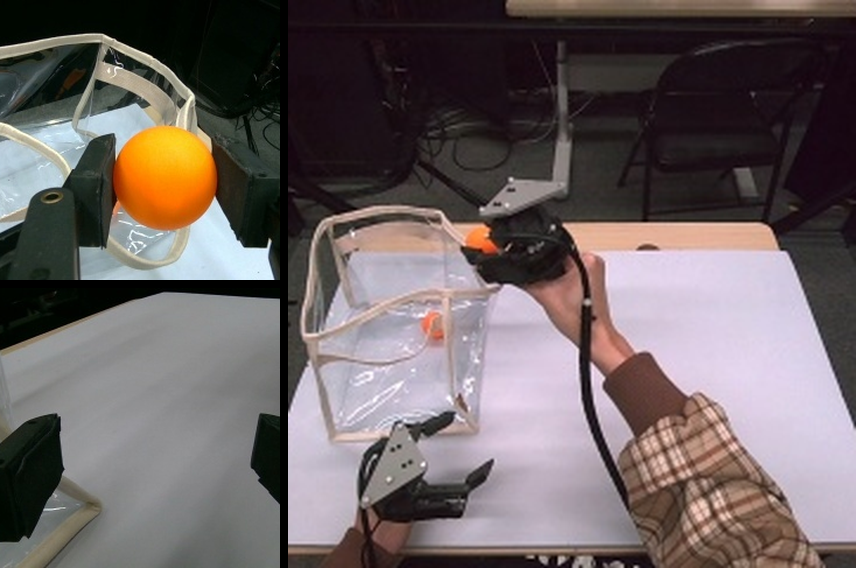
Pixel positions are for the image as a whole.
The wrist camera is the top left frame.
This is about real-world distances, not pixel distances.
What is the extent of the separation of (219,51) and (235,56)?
3.57 inches

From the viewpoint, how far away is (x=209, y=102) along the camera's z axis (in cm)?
166.7

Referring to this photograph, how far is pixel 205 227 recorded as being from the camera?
0.357 meters

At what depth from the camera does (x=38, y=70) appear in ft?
0.964

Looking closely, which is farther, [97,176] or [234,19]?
[234,19]

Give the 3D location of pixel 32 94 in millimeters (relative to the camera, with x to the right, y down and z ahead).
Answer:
(-131, -56, 307)

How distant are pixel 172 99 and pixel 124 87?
0.095 metres

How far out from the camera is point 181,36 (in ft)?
4.306

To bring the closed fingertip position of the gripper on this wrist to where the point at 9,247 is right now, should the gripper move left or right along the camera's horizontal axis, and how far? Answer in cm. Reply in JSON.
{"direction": "left", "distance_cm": 4.4}

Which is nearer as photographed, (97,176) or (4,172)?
(97,176)

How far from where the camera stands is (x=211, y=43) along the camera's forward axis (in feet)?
4.684

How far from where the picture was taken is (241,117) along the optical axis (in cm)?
163.1

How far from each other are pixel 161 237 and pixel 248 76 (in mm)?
1347

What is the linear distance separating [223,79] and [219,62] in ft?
0.363

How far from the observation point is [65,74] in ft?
1.064

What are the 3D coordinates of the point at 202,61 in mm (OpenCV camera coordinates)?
(374, -471, 1508)

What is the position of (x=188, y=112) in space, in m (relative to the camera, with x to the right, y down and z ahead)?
(0.040, -0.023, 0.210)

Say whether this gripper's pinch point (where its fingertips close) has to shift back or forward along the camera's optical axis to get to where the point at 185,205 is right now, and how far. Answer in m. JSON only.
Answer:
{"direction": "back", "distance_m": 0.026}

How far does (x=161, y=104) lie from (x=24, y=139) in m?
0.173

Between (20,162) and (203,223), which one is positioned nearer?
(203,223)

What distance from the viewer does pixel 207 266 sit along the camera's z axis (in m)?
0.318

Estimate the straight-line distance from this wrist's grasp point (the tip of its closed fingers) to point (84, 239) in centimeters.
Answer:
4.9

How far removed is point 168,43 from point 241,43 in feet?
1.318

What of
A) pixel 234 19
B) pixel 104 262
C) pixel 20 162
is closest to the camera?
pixel 104 262

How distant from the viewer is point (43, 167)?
0.391 m

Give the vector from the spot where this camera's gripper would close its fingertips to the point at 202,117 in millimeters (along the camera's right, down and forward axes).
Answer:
(383, -151, 1477)

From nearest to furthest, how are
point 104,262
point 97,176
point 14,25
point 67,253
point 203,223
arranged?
point 67,253 < point 97,176 < point 104,262 < point 203,223 < point 14,25
